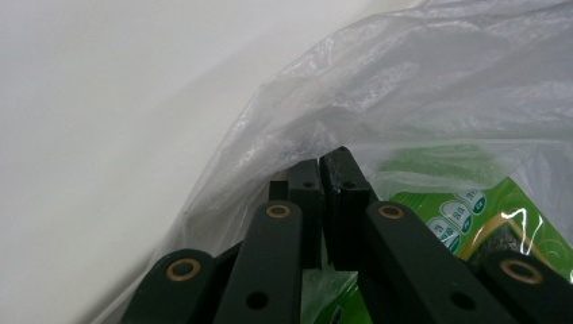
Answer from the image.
- Work out how far the point at (149, 154) is from the camera's viewpoint.
[A] 21.6cm
[B] 31.6cm
[C] 10.1cm
[D] 14.8cm
- C
- The point at (516, 292) and the point at (204, 38): distance?
[A] 6.2cm
[B] 12.4cm
- B
- Work out how far the point at (125, 205) is from the camera's viewpoint.
[A] 9.5cm
[B] 3.3cm
[C] 4.7cm
[D] 6.7cm
- A
- How much farther from the viewer is the point at (15, 242) than the point at (245, 290)?
[A] 10.4cm
[B] 6.0cm
[C] 3.4cm
[D] 18.0cm
- C
